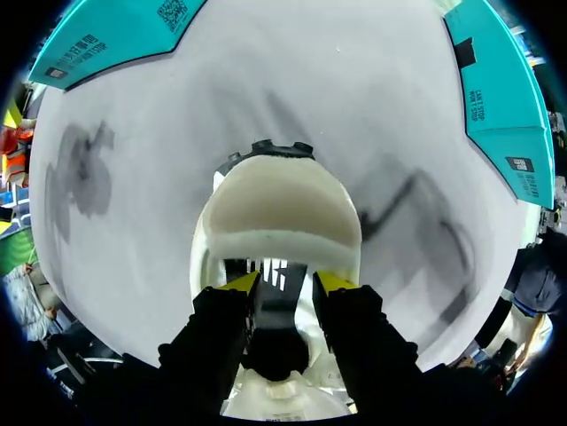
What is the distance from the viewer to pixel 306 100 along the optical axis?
0.148 meters

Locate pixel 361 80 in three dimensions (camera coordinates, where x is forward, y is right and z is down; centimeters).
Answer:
(14.6, 7.2, -12.2)

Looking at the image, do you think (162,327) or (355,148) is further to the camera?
(162,327)

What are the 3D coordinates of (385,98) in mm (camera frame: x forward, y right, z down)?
(149, 99, -106)

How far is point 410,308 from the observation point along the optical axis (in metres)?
0.192

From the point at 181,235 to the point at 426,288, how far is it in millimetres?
311

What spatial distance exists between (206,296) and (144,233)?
0.139 meters

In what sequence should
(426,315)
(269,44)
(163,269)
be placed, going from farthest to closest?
1. (426,315)
2. (163,269)
3. (269,44)

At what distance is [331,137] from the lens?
0.154 metres

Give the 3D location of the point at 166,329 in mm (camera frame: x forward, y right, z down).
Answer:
(180, -170, 177)

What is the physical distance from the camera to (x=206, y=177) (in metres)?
0.154

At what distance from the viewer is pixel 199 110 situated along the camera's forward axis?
0.472ft

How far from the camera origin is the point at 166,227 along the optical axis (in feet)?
0.519

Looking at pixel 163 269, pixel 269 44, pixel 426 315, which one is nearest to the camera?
pixel 269 44

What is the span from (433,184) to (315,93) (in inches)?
6.34

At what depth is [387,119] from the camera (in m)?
0.153

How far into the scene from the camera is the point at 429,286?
188 mm

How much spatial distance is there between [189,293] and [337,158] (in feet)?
0.674

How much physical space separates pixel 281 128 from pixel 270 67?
64 millimetres

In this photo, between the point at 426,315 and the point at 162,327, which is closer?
the point at 162,327

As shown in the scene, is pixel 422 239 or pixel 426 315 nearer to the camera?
pixel 422 239

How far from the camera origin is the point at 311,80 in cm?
14.5

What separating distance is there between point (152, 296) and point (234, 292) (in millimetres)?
182
